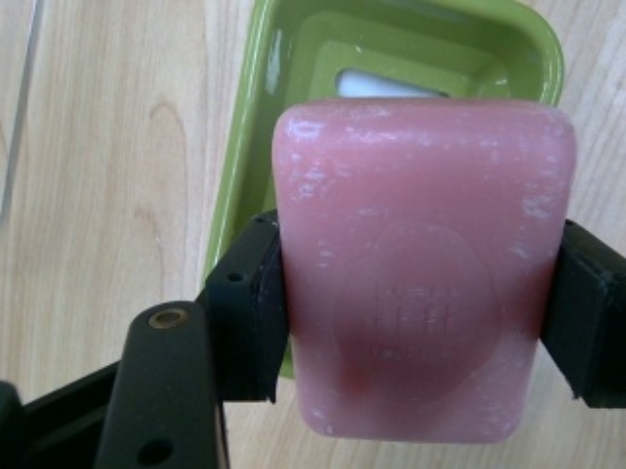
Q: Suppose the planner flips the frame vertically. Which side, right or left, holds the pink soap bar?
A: Right
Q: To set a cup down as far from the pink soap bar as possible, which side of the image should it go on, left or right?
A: Left
